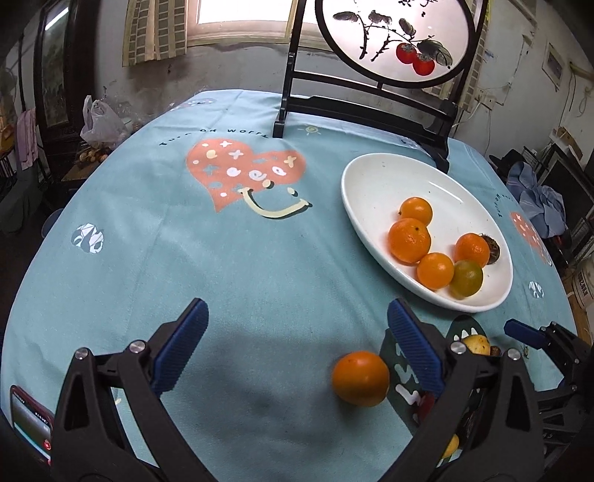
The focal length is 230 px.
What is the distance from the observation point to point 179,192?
22.4cm

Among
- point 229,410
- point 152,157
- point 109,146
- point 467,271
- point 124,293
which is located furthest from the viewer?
point 109,146

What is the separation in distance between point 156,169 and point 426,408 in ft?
1.219

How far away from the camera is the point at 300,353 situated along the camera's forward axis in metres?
0.148

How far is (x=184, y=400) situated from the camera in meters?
0.109

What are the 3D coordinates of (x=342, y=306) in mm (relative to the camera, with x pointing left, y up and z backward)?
(-37, -57, -175)

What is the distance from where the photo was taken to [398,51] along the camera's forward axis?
0.927ft

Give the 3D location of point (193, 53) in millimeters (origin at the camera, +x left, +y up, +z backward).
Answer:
(478, 841, -721)

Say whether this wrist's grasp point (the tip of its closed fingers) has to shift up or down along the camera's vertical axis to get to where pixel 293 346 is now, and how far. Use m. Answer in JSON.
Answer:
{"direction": "down", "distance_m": 0.045}

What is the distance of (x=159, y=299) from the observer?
15.1 centimetres

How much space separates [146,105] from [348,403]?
1.384 meters

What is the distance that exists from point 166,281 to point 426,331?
0.593 feet

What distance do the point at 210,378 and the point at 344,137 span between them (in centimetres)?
40.2

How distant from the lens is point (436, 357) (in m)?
0.062

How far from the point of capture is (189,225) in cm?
20.2

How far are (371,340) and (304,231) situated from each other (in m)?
0.117

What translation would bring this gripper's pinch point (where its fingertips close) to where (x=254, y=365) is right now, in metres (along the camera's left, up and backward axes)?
(0.029, -0.055, -0.006)

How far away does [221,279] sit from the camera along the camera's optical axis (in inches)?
6.84

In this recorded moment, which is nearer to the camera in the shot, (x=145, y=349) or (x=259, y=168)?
(x=145, y=349)

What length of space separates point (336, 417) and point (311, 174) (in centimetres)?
26.2

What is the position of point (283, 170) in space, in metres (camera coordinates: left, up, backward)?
(0.017, 0.083, -0.286)

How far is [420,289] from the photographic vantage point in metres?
0.157

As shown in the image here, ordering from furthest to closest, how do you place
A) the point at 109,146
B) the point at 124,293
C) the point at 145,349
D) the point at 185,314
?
the point at 109,146 → the point at 124,293 → the point at 185,314 → the point at 145,349

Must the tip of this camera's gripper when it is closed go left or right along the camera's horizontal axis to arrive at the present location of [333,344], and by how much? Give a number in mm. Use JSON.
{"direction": "right", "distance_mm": 28}

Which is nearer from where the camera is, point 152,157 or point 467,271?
point 467,271

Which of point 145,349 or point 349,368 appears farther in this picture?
point 349,368

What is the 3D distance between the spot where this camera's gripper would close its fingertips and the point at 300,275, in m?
0.059
